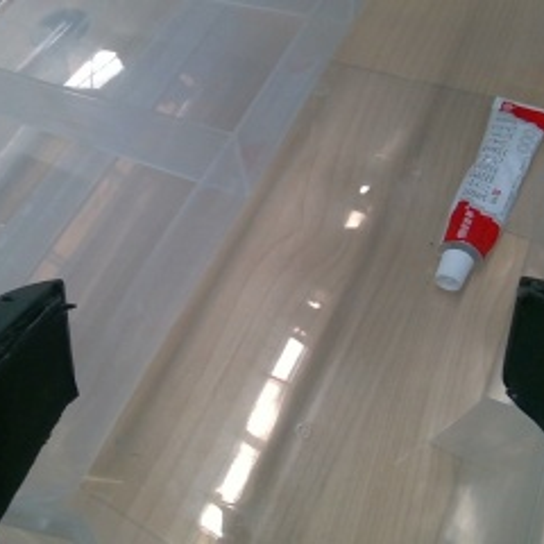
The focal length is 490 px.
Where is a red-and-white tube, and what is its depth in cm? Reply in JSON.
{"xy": [522, 121], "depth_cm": 28.0}
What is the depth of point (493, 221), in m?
0.249
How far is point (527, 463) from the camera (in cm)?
21.3
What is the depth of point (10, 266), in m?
0.304
